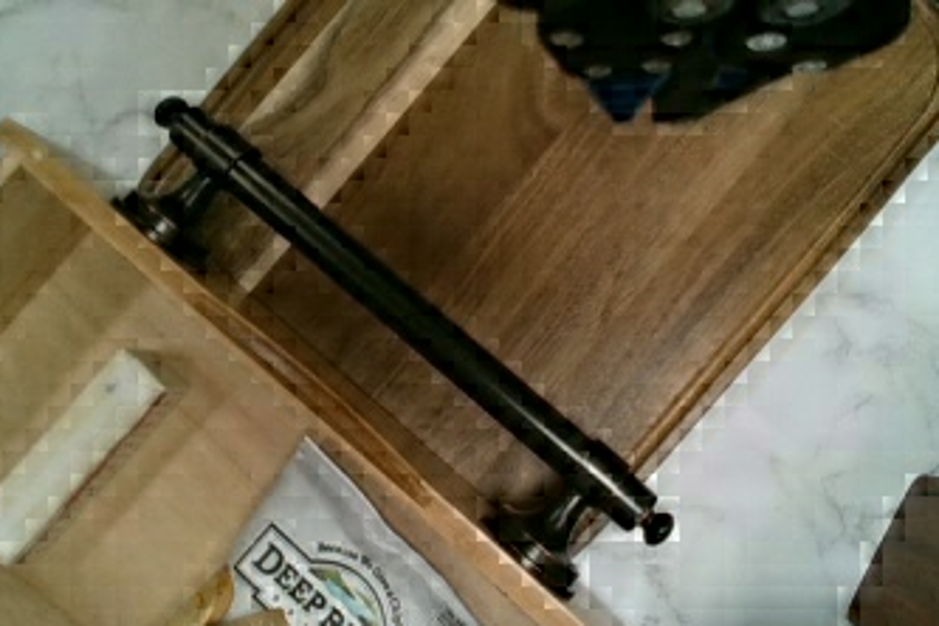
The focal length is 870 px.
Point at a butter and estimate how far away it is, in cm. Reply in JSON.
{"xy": [63, 455], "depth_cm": 42.4}
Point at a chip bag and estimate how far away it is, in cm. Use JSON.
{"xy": [348, 593], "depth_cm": 41.0}
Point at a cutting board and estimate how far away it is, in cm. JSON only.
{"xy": [658, 241], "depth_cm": 44.4}
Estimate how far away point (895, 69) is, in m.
0.43
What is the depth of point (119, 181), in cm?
49.6
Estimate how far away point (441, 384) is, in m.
0.45
